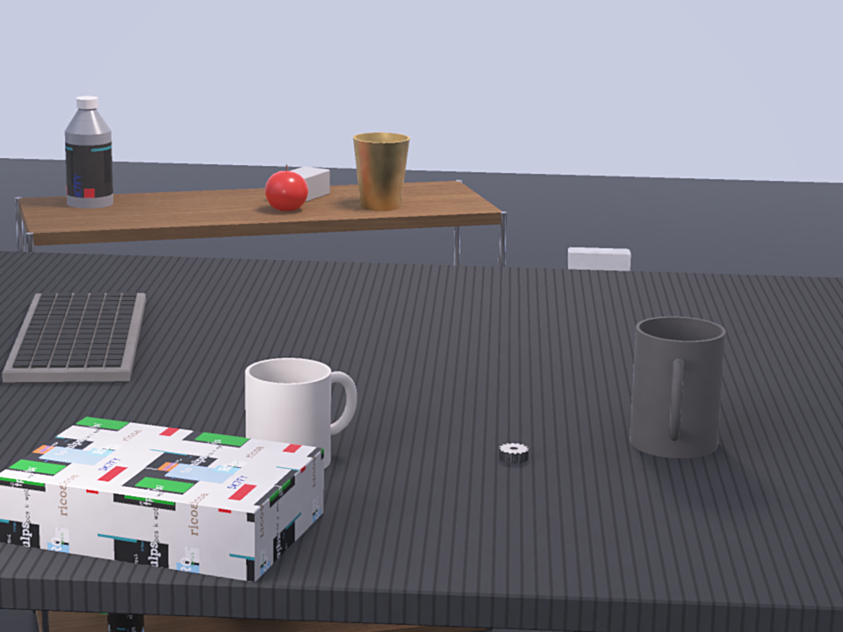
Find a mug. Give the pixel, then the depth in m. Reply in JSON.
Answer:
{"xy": [295, 402], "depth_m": 1.640}

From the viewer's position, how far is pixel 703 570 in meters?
1.48

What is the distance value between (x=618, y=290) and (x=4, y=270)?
30.55 inches

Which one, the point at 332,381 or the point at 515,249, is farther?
the point at 515,249

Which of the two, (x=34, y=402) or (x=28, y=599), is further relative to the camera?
(x=34, y=402)

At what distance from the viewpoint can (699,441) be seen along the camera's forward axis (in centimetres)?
172.3

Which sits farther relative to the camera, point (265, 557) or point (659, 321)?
point (659, 321)

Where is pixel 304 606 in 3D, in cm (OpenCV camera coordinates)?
(-9.2, 22.7, 143.5)

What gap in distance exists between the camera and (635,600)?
1.42m

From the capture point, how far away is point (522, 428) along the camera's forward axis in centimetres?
179.3

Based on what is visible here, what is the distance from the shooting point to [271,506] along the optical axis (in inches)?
57.26

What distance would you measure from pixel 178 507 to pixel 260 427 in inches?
8.84

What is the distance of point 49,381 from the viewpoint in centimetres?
189.7

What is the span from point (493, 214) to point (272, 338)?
0.64 meters

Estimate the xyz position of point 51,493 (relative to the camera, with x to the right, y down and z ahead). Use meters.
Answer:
(-0.297, 0.143, 1.473)

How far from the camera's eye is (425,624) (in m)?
1.43

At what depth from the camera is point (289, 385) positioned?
1635 mm

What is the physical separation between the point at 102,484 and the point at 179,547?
8.3cm
